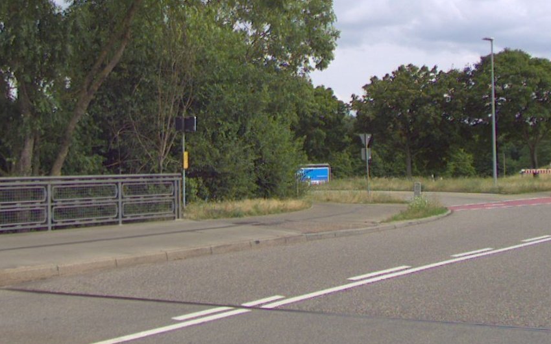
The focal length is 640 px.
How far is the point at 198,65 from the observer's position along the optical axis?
20.5 metres

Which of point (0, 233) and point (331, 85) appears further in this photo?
point (331, 85)

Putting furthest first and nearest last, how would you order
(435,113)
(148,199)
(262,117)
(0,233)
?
(435,113) > (262,117) > (148,199) > (0,233)

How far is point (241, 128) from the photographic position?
1976 centimetres

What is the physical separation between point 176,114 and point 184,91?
837 mm

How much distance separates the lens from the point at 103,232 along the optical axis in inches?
473

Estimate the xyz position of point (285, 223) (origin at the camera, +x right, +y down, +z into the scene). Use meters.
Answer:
(0.18, 1.10, 14.64)

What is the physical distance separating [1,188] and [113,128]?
22.2ft

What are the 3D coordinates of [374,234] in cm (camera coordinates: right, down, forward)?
(199, 124, 1405)

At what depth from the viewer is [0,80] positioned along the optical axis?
1497 cm

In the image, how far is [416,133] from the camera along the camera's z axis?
7085 cm

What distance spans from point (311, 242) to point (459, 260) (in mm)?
2937

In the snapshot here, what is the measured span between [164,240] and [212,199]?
23.3ft

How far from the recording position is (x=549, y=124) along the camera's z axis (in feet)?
216

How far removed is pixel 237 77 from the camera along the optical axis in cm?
2029

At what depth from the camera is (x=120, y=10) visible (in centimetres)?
1533

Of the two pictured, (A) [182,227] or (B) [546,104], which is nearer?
(A) [182,227]

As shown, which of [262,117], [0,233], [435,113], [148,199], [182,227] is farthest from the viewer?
[435,113]

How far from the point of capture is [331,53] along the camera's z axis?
25.4m

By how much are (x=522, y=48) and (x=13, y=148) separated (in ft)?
213

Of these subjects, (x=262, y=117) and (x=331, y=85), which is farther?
(x=331, y=85)

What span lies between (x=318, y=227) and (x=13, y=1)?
7.48m

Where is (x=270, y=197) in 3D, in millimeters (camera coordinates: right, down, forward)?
(-187, 785, 20677)
